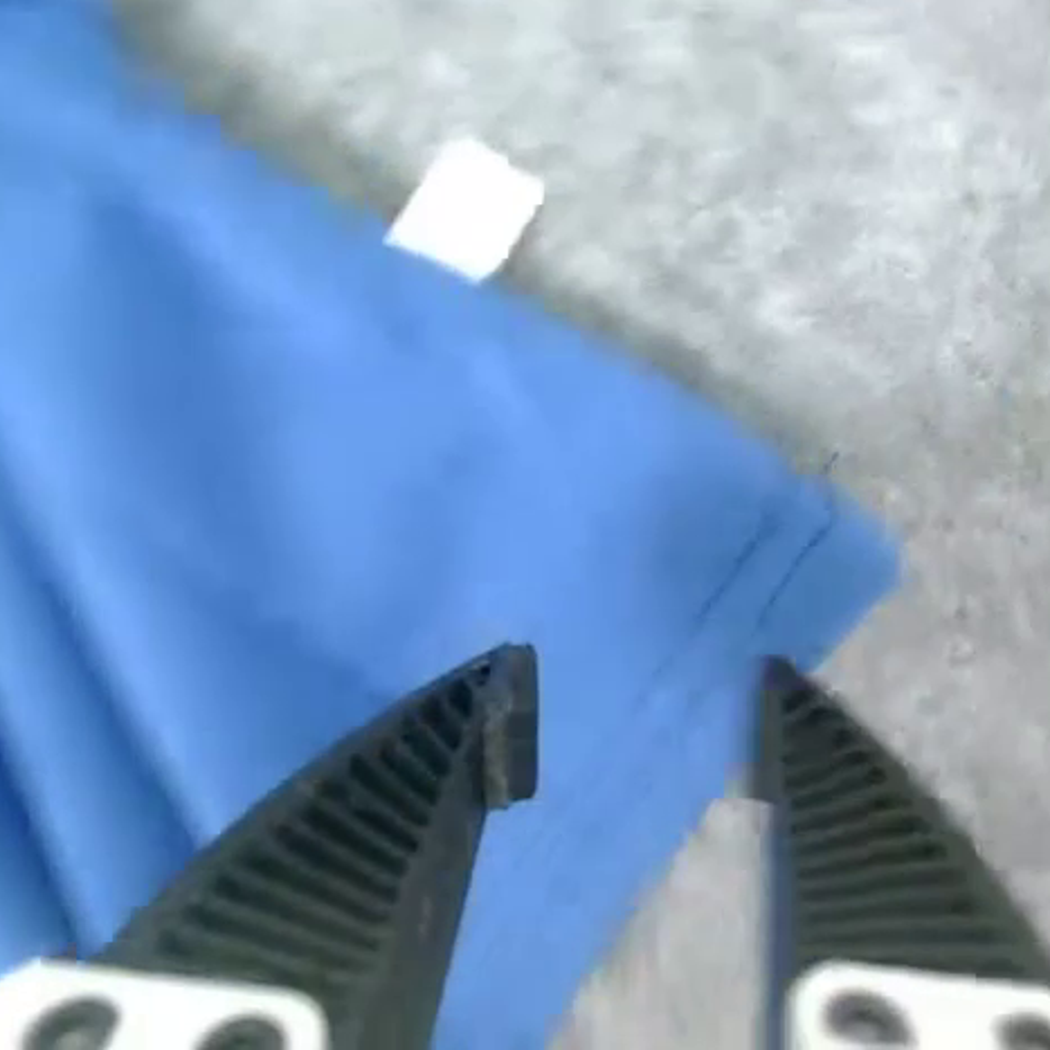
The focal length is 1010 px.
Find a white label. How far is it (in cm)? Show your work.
Position in the image: (462, 207)
Edges: (436, 262), (503, 155)
Apparent size = √((503 - 436)² + (262 - 155)²) = 126 px
Physical size ≈ 1.7 cm
Distance = focal length × physical size / apparent size = 1010 × 1.7 / 126 = 13.6 cm
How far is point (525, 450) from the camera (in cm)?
14.4
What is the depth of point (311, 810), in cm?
9.8
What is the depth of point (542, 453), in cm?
14.4
